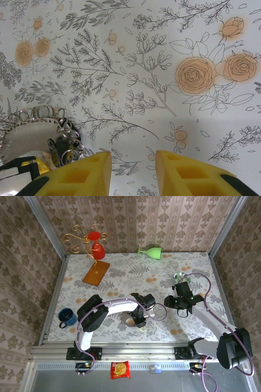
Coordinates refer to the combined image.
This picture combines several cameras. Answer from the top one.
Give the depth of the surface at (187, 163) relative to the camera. About 7.3 cm.
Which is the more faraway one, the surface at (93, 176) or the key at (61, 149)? The key at (61, 149), it's more distant.
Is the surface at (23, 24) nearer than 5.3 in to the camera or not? no
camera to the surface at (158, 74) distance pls Depth: 17.9 cm.
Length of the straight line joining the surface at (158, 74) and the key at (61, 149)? It's about 16.8 cm.
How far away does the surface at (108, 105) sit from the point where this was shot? The surface at (108, 105) sits about 20.3 cm away.
